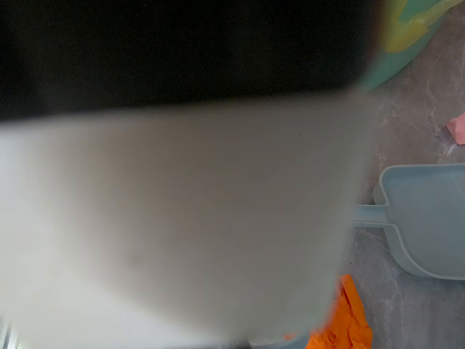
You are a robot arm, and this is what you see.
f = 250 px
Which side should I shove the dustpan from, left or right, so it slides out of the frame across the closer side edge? Left
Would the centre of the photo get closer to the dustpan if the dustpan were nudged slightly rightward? No
